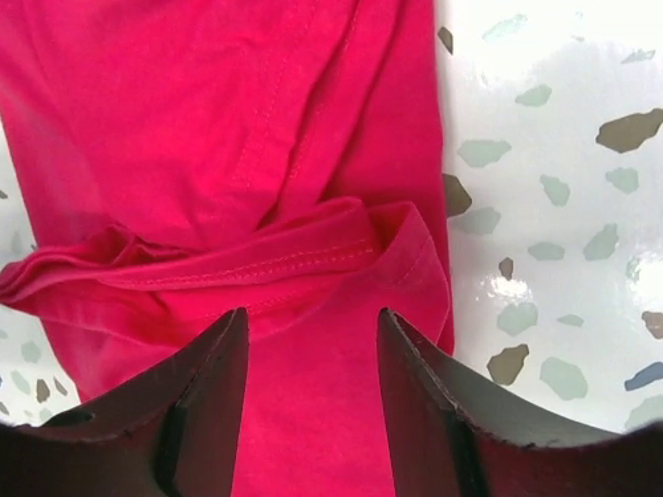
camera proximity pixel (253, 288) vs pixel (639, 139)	pixel (639, 139)
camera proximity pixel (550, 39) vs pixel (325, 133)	pixel (550, 39)
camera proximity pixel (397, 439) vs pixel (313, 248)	pixel (397, 439)
